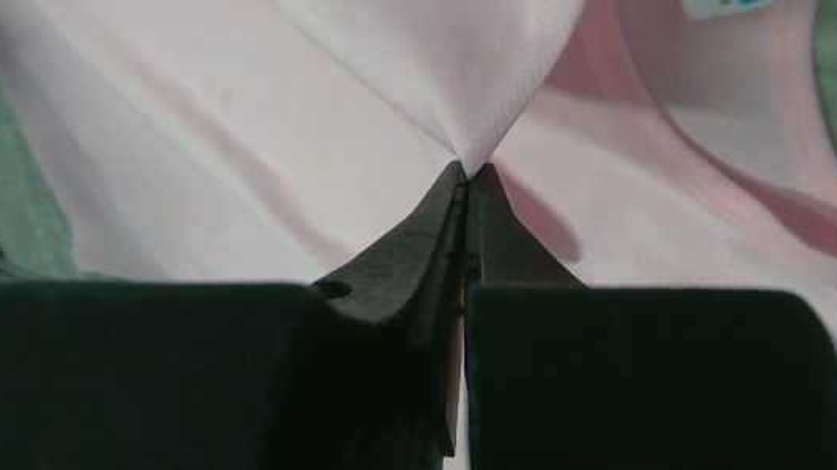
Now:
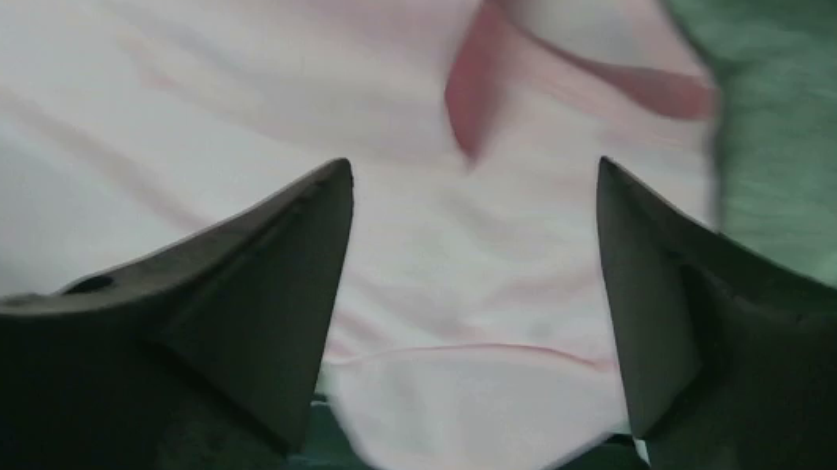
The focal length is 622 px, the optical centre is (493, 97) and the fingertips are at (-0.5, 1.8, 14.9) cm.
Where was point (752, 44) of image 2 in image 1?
out of view
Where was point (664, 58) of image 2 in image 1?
[822, 188]
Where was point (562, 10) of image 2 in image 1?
[727, 124]
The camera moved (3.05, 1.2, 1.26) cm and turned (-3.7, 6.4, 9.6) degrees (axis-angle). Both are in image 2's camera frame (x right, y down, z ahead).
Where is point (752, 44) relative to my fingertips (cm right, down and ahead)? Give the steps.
Match in image 1: out of view, so can't triangulate
Estimated depth ≈ 18.4 cm
Right of the camera = (x - centre x) * depth / focal length = (752 - 493) * 18.4 / 622 = 7.7 cm
Down from the camera = (y - centre y) * depth / focal length = (44 - 97) * 18.4 / 622 = -1.6 cm
Offset = (right, down, depth) - fingertips = (7.7, -1.6, 18.4) - (-0.5, 1.8, 14.9) = (8.2, -3.4, 3.5) cm
Between the fingers? no
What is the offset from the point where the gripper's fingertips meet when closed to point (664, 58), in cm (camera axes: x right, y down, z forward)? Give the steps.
Match in image 1: (822, 188)
Lens distortion: small
Corrected for the turn = (822, 188) rotated by (3.7, -6.4, -9.6) degrees = (743, 97)
Disparity in x = 743 - 664 = 79 px
Pixels from centre = 743 - 493 = 250 px
Depth = (focal length * move right - pixels from centre * move ahead) / disparity = (622 * 3.05 - 250 * 1.26) / 79 = (1897.1 - 315) / 79 = 1582.1 / 79 = 20.0 cm
Right of the camera = (x - centre x) * depth / focal length = (664 - 493) * 20.0 / 622 = 5.5 cm
Down from the camera = (y - centre y) * depth / focal length = (58 - 97) * 20.0 / 622 = -1.3 cm
Offset = (right, down, depth) - fingertips = (5.5, -1.3, 20.0) - (-0.5, 1.8, 14.9) = (6.0, -3.1, 5.1) cm
Between the fingers? no
